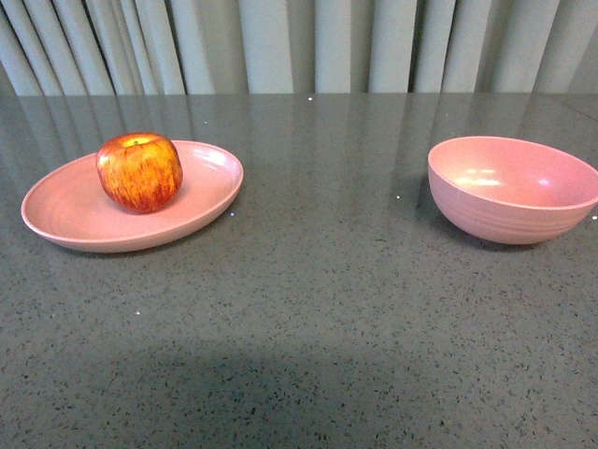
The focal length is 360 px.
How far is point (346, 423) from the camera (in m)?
0.190
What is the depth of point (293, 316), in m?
0.247
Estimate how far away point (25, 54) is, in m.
0.686
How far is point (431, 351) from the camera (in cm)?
22.5
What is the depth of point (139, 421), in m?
0.191
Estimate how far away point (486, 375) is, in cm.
21.1
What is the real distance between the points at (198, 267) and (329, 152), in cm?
25.8
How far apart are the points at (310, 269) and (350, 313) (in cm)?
5.3
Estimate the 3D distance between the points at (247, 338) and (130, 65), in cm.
65.8
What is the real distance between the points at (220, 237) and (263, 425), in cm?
17.1
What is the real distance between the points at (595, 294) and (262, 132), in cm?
42.8
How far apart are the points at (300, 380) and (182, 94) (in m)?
0.641
